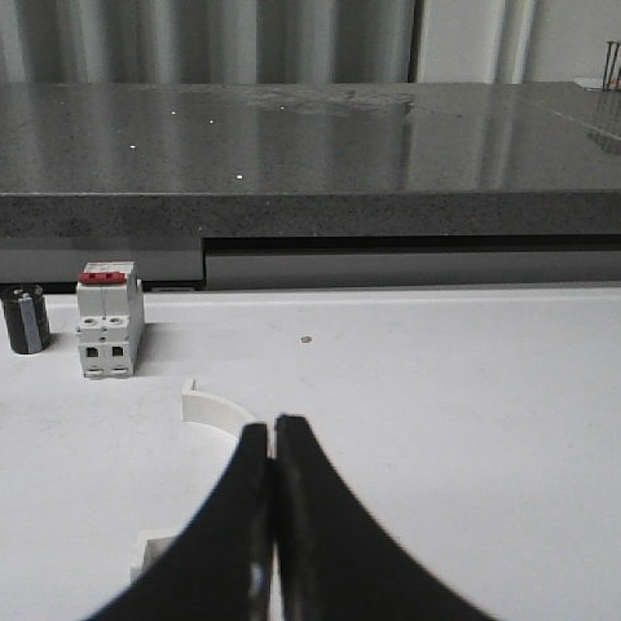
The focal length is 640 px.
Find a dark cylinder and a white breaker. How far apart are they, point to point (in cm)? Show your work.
Dark cylinder: at (22, 300), depth ≈ 46.5 cm
White breaker: at (109, 290), depth ≈ 43.6 cm
Gap across the image ≈ 7.0 cm
Depth gap = 46.5 − 43.6 = 2.9 cm
Straight-line distance = √(gap across the image² + depth gap²) = √(7.0² + 2.9²) = 7.6 cm
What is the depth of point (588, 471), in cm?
37.4
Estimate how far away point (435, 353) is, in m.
0.486
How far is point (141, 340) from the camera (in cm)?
50.0
